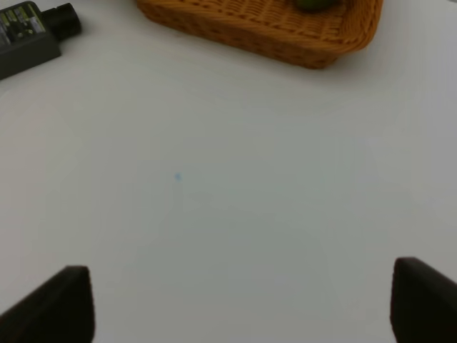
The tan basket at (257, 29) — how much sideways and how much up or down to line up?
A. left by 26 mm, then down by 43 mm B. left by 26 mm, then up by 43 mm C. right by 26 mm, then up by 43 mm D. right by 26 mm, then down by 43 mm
C. right by 26 mm, then up by 43 mm
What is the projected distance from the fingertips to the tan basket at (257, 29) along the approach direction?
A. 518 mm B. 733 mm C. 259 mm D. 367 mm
D. 367 mm
